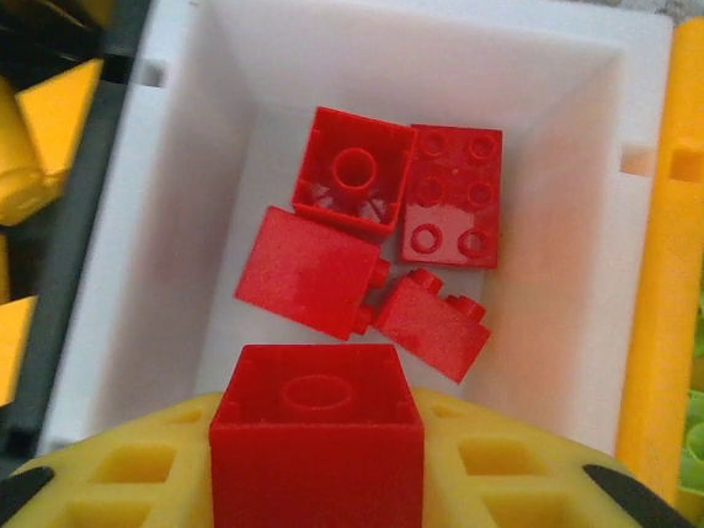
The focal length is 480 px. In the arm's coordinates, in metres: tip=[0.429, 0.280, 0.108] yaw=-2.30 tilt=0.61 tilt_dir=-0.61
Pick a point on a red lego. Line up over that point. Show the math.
Red lego: at (316, 436)
Spot straight below the gripper: (317, 415)
Gap right in the picture: about 0.002 m
Gap up in the picture: about 0.003 m
Picture right, in the arm's axes = (cos(yaw), sin(yaw)) = (cos(-2.30), sin(-2.30)) = (-0.666, -0.746)
Picture up, in the arm's axes = (-sin(yaw), cos(yaw)) = (0.746, -0.666)
Move = gap right * picture right + gap up * picture up = 0.002 * (-0.666, -0.746) + 0.003 * (0.746, -0.666) = (0.001, -0.003) m
Target = tip + move = (0.429, 0.280) + (0.001, -0.003) = (0.430, 0.277) m
Length of the move = sqrt(0.001^2 + (-0.003)^2) = 0.003 m
Lined up already (within 0.02 m)? 0.003 < 0.02, so yes
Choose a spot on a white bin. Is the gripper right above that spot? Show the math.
White bin: at (163, 245)
Spot straight below the gripper: (317, 415)
Gap right in the picture: about -0.040 m
Gap up in the picture: about 0.038 m
Picture right, in the arm's axes = (cos(yaw), sin(yaw)) = (cos(-2.30), sin(-2.30)) = (-0.666, -0.746)
Picture up, in the arm's axes = (-sin(yaw), cos(yaw)) = (0.746, -0.666)
Move = gap right * picture right + gap up * picture up = -0.040 * (-0.666, -0.746) + 0.038 * (0.746, -0.666) = (0.055, 0.005) m
Target = tip + move = (0.429, 0.280) + (0.055, 0.005) = (0.484, 0.285) m
Length of the move = sqrt(0.055^2 + 0.005^2) = 0.055 m
Lined up (within 0.02 m)? 0.055 >= 0.02, so no
